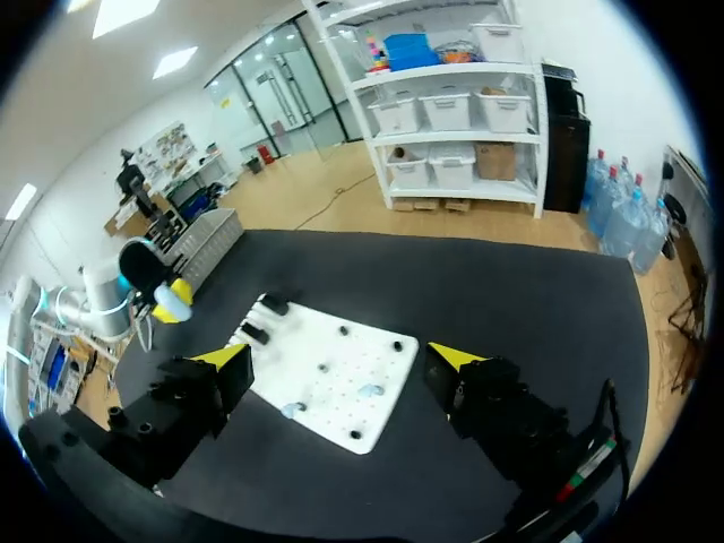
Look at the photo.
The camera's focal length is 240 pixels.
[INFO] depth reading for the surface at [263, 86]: 2.93 meters
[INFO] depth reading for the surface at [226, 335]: 0.40 meters
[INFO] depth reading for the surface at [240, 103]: 3.21 meters
